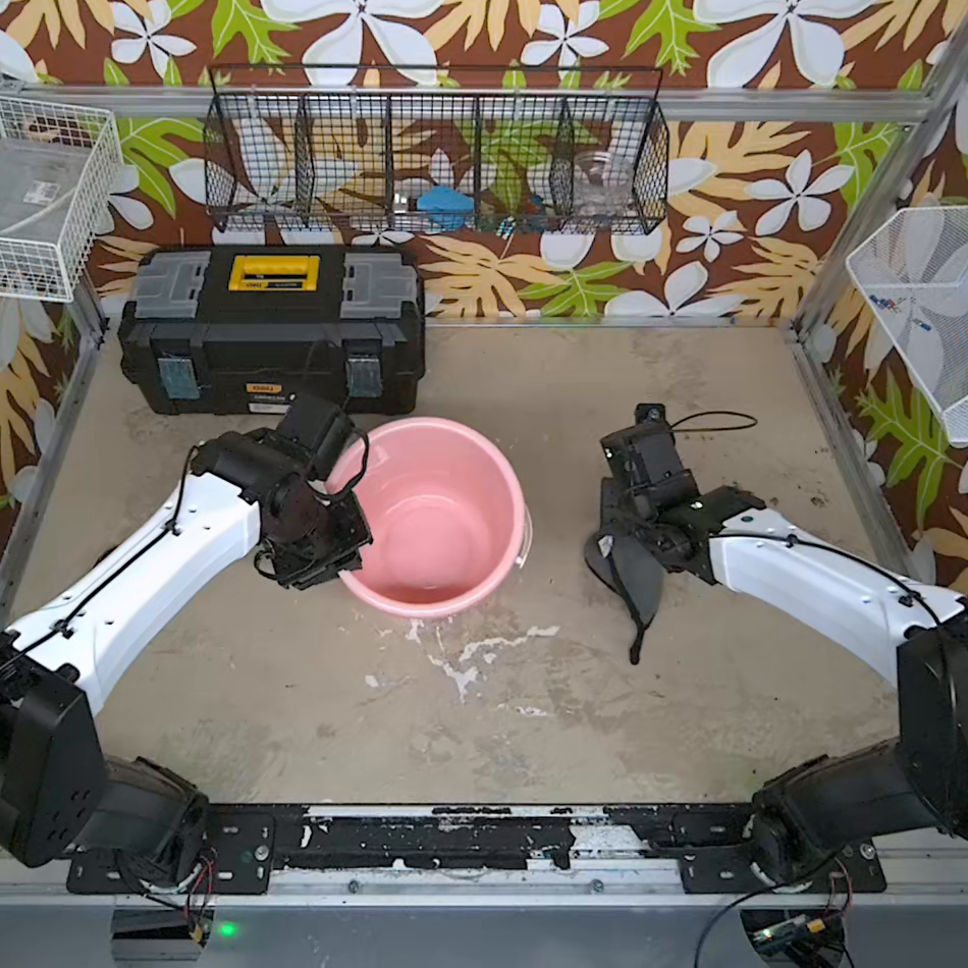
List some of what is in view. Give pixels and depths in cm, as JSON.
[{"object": "black wire basket", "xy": [390, 145], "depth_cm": 98.8}, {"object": "blue item in basket", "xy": [447, 207], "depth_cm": 96.2}, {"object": "black base rail", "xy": [236, 851], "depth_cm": 75.4}, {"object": "black yellow toolbox", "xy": [212, 330], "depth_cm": 98.3}]
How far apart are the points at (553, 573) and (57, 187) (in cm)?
76.8
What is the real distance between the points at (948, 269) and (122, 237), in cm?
114.2
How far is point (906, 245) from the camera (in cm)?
103.6
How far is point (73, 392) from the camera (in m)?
1.203
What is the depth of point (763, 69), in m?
0.936
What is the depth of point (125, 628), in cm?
46.4
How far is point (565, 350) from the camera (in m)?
1.212
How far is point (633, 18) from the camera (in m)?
0.889
